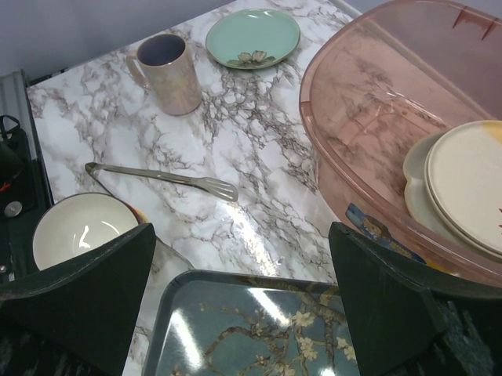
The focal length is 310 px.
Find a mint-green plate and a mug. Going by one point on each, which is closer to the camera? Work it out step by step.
Mint-green plate: at (253, 38), depth ~ 66.5 cm
Mug: at (162, 56), depth ~ 54.5 cm
Compare the depths: 54.5 < 66.5
Closer to the camera: mug
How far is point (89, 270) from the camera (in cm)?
9.0
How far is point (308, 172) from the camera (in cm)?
49.8
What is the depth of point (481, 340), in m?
0.06
